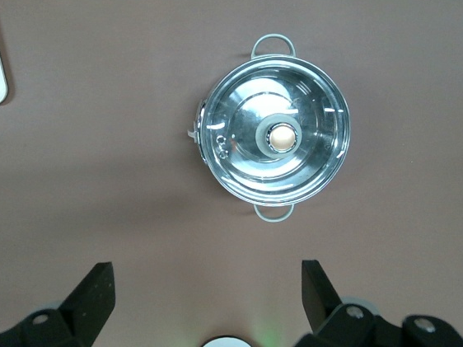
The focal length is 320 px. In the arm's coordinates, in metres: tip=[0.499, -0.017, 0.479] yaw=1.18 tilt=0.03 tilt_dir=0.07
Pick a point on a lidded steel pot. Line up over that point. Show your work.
Lidded steel pot: pixel (276, 137)
Going straight down, the gripper lands at: (217, 154)
Error right in the picture ≈ 0.085 m
Error up in the picture ≈ 0.035 m
Picture right, in the arm's axes = (cos(yaw), sin(yaw)) = (cos(1.18), sin(1.18)) = (0.381, 0.925)
Picture up, in the arm's axes = (-sin(yaw), cos(yaw)) = (-0.925, 0.381)
Move = error right × picture right + error up × picture up = 0.085 × (0.381, 0.925) + 0.035 × (-0.925, 0.381) = (0.000, 0.092) m
New position = tip + move = (0.499, -0.017) + (0.000, 0.092) = (0.499, 0.075) m
Distance to move = √(0.000² + 0.092²) = 0.092 m
Lined up to begin with (within 0.02 m)? 0.092 ≥ 0.02, so no
